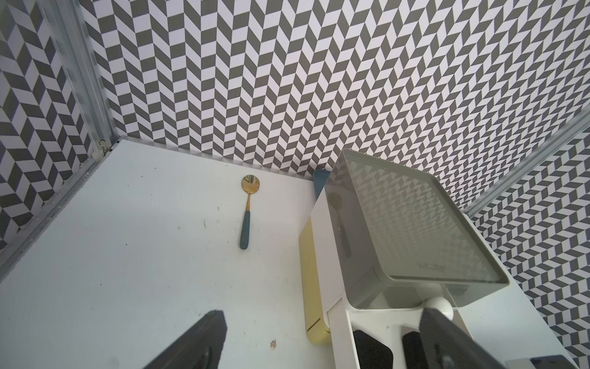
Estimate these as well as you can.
Question: Give me the range from the camera to the spot at [544, 338]. Tell me briefly.
Answer: It's 21.5 inches away.

Question: distance from camera to the spot at [494, 98]? Tell me briefly.
Answer: Roughly 21.8 inches from the viewpoint.

Question: Could you estimate how far the spot at [361, 35] is from the camera? Tell me briefly.
Answer: The spot at [361, 35] sits about 16.2 inches away.

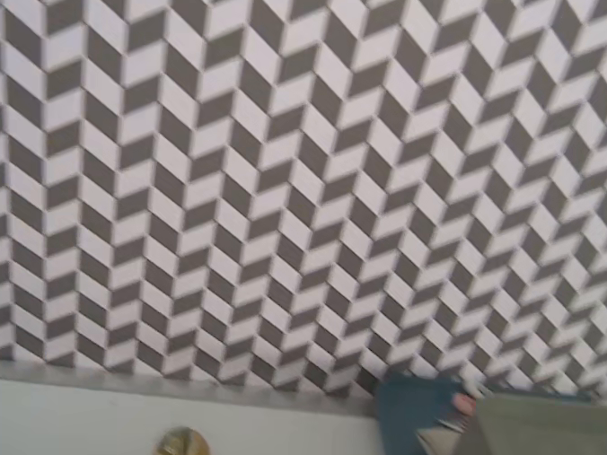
Question: Give me the range from the camera to the spot at [233, 232]. Tell me briefly.
Answer: It's 18.8 inches away.

Question: distance from camera to the spot at [243, 166]? Tell me briefly.
Answer: Roughly 17.7 inches from the viewpoint.

Question: Could you estimate how far the spot at [390, 341] is from the camera? Tell me briefly.
Answer: The spot at [390, 341] sits about 21.7 inches away.

